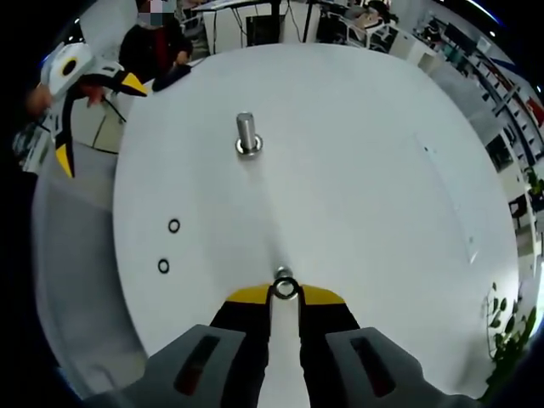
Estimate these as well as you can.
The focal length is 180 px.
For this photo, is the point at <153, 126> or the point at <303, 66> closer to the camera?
the point at <153, 126>

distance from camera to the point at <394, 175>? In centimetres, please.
~23.5 cm

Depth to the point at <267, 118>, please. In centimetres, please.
~25.9 cm

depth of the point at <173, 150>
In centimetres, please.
~23.7 cm

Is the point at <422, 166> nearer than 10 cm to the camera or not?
no

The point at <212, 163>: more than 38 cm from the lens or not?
no

